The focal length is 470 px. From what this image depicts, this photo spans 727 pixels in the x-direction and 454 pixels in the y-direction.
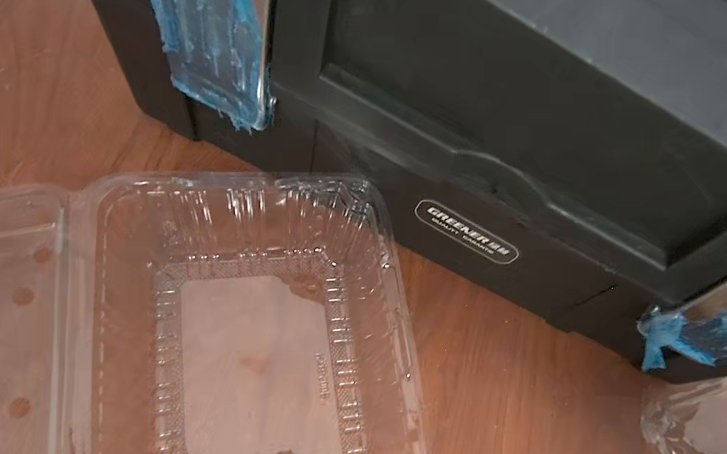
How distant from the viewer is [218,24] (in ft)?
0.633

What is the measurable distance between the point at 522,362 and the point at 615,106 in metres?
0.169

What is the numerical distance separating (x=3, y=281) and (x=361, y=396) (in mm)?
180

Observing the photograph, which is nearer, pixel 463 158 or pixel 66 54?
pixel 463 158

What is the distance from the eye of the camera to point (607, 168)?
6.79 inches

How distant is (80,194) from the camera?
27.8 cm

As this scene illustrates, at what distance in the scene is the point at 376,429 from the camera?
245 millimetres

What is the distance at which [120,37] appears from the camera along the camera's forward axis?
24.5 cm

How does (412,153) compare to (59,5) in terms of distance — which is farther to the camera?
(59,5)

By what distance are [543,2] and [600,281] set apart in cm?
13.3

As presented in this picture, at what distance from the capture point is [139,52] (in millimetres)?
249

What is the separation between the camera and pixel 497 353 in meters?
0.273

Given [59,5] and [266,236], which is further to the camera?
[59,5]

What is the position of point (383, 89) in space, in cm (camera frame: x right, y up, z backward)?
(1.0, 5.0, -19.4)

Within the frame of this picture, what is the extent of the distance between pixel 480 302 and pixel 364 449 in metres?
0.109

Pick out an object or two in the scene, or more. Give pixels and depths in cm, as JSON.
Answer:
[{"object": "toolbox", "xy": [567, 76], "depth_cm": 15.3}]

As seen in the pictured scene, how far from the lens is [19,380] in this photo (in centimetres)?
23.5

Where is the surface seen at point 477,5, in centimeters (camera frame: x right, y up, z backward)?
(3.6, 6.4, -15.0)
